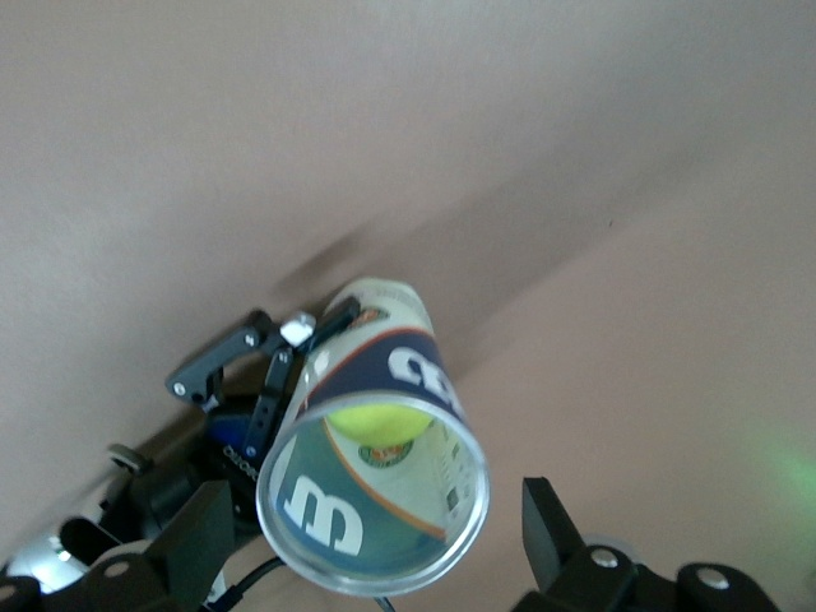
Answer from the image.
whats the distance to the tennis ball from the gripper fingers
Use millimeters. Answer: 47
